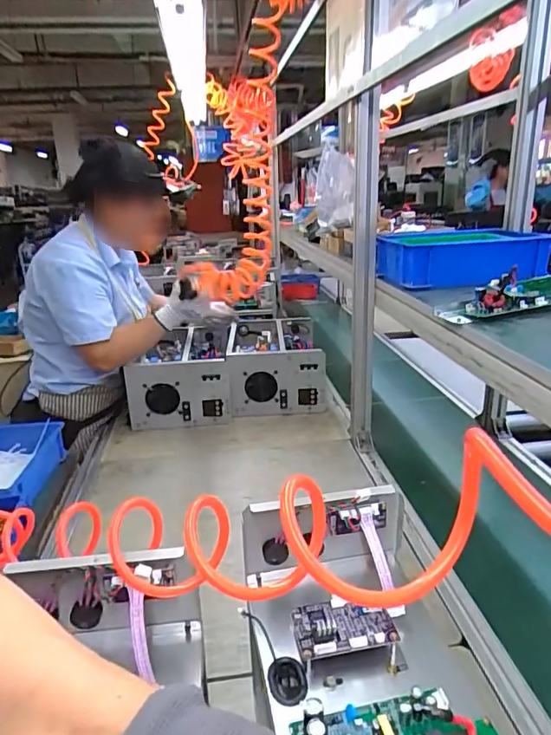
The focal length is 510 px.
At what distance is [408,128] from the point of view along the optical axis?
65.74 inches

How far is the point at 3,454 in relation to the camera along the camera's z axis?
1154 mm

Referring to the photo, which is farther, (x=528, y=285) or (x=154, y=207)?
(x=154, y=207)

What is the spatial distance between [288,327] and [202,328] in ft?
0.91

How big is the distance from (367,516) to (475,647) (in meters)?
0.31

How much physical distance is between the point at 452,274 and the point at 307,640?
0.74 metres

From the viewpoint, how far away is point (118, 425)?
1373mm

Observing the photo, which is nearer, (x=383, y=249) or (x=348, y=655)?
(x=348, y=655)

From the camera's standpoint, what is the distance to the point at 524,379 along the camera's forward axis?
0.58m

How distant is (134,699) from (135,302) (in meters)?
1.24

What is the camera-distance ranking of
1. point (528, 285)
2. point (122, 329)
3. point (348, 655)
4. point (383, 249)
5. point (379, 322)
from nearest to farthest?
point (348, 655) < point (528, 285) < point (383, 249) < point (122, 329) < point (379, 322)

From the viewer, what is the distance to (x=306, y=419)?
4.533 feet

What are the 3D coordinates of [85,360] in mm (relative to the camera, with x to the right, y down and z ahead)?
(-464, -16, 1238)

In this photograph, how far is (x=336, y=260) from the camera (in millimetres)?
1363

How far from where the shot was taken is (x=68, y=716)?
9.76 inches

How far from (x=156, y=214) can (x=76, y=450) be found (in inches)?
26.04

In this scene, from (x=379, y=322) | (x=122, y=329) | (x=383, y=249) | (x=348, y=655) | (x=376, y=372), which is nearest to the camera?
(x=348, y=655)

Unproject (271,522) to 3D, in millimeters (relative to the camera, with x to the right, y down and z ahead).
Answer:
(-4, 166, 546)

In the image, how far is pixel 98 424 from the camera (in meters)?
1.39

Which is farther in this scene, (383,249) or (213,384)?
(213,384)

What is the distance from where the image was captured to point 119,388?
1.37m

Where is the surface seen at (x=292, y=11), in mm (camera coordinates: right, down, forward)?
(39, -819, 1169)

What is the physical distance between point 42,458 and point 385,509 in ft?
2.69
